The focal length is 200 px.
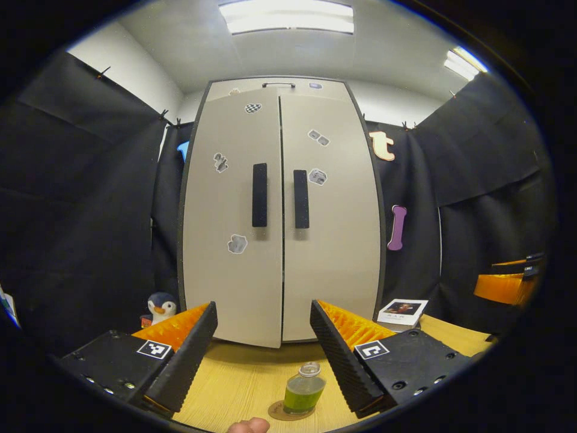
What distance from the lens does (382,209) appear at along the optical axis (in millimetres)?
457

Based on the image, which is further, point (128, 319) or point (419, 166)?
point (419, 166)

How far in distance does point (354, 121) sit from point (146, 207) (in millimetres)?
1204

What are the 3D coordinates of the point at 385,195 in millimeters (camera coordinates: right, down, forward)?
(595, -148, 1078)

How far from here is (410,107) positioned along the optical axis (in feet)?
5.69

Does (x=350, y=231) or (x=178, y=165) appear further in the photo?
(x=178, y=165)

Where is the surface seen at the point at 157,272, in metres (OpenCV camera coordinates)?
(-0.831, 0.410, 0.988)

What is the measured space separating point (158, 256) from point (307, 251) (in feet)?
3.46

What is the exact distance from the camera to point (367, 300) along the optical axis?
0.43 metres

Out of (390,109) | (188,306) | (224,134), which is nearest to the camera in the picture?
(188,306)

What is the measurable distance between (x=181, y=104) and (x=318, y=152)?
2549mm

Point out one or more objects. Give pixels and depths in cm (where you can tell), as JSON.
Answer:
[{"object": "round coaster", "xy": [278, 414]}, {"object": "penguin toy", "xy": [161, 307], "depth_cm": 48.1}, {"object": "flat box", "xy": [401, 310], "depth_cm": 55.4}]

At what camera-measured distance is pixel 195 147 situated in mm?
469

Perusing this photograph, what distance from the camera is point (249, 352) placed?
476mm

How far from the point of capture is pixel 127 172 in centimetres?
77.8

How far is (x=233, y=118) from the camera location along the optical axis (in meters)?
0.47

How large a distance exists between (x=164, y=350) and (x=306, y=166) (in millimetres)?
459

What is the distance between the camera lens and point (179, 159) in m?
1.18
